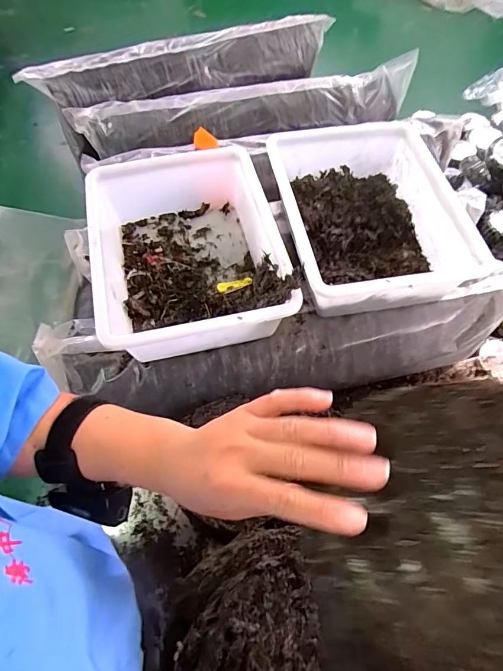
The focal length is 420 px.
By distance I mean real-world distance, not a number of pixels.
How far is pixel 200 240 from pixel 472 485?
24.20 inches

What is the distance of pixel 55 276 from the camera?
1215 millimetres

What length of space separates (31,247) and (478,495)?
123.5cm

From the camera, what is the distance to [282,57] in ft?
3.825

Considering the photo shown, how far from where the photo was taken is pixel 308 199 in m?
0.771

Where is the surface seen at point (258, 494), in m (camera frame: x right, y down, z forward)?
(0.004, 0.095, 0.251)

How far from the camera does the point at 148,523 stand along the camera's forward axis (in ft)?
2.250

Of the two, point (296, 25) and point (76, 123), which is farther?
point (296, 25)

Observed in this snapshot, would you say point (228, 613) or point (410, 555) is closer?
point (410, 555)

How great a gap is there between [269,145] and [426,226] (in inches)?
12.53

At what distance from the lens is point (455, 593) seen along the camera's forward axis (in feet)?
0.735

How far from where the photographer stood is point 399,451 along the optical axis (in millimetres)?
258

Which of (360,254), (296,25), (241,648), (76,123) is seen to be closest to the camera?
(241,648)

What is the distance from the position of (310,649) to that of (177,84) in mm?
1156

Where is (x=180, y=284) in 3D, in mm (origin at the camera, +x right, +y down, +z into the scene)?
(-117, -84, 692)

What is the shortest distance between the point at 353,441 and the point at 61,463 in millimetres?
224

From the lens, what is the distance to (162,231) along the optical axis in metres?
0.765

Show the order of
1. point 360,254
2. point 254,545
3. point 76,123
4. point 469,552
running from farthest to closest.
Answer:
point 76,123
point 360,254
point 254,545
point 469,552

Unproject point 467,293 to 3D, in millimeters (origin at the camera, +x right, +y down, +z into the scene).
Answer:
(365, -72, 711)

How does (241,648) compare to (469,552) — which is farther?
(241,648)

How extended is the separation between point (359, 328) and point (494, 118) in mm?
2055

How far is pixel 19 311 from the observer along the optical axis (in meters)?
1.090

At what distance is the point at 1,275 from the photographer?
107.0 centimetres
